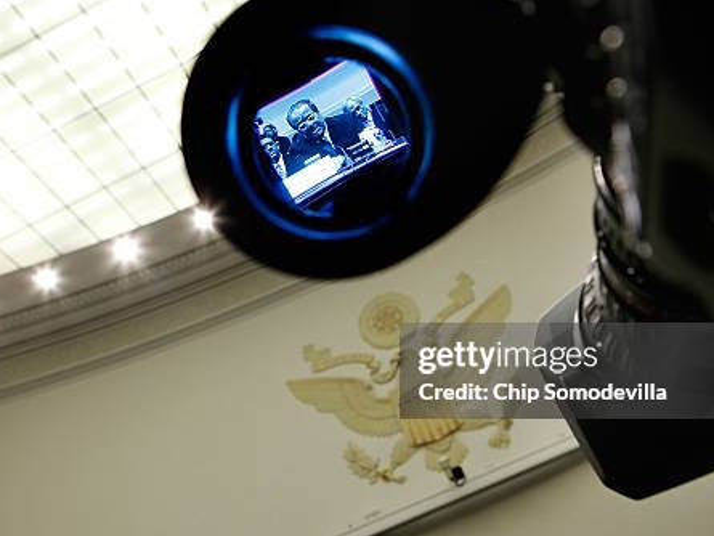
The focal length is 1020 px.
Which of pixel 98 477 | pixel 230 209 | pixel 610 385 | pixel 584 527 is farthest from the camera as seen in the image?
pixel 98 477

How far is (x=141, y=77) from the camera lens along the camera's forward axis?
722cm

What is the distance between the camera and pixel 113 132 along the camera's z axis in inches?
296

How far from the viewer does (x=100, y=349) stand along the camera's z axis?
8340 mm

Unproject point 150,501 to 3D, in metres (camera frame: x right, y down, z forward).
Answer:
(-1.54, 1.74, 7.54)

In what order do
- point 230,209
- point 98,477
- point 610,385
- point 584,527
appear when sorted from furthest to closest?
point 98,477 → point 584,527 → point 610,385 → point 230,209

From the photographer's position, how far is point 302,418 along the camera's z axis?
24.8ft

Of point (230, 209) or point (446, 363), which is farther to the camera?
point (446, 363)

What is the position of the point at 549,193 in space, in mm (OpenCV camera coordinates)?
(1420, -552, 7607)

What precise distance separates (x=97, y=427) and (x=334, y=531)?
2182mm

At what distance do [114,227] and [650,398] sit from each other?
6.77 meters

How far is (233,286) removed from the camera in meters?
8.27

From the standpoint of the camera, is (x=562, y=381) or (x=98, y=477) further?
(x=98, y=477)

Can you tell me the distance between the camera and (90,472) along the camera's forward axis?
7801mm

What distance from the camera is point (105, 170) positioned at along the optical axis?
7.73 metres

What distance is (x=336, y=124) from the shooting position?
124cm

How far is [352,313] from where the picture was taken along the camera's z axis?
7.75 metres

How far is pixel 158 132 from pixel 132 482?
2.65 m

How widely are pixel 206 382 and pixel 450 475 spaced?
2.12 metres

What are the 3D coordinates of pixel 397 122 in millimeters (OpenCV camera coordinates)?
(44, -160, 1125)

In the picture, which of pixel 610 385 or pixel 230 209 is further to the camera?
pixel 610 385

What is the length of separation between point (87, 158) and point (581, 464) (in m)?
4.18

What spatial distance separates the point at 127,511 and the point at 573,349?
6.27 metres
